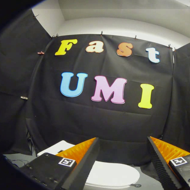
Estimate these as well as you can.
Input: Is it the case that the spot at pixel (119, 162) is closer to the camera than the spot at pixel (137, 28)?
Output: Yes.
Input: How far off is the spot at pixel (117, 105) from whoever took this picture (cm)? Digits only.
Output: 102.4
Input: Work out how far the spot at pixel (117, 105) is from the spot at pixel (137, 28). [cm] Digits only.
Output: 176.6
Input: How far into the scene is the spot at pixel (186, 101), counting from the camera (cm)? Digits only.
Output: 71.2
